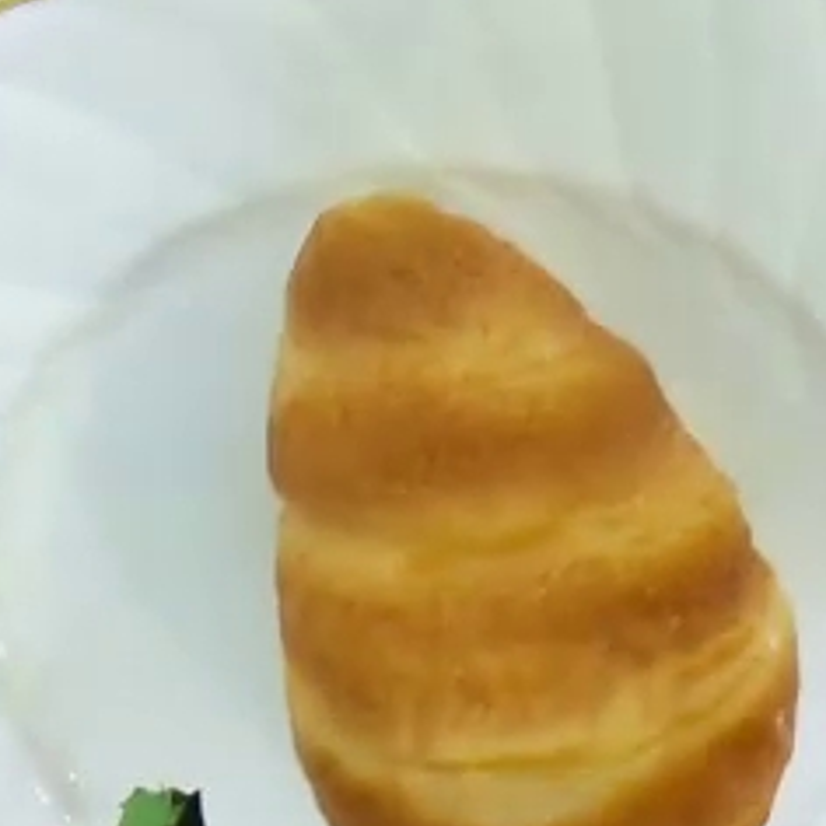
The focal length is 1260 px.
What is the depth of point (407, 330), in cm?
14.3
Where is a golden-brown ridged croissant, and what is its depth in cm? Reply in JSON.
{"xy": [533, 610], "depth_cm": 14.5}
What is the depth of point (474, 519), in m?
0.145
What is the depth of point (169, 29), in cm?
14.4
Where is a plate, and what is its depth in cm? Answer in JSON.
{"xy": [5, 498], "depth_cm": 17.6}
